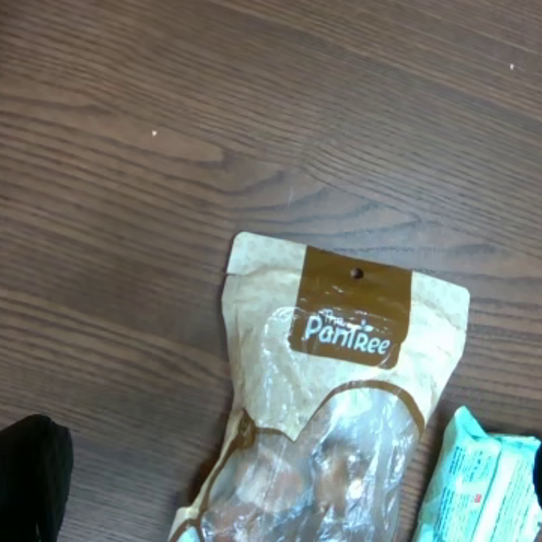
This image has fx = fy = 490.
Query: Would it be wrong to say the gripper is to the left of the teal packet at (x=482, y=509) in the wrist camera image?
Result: no
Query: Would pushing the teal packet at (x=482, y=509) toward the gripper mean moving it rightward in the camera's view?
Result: no
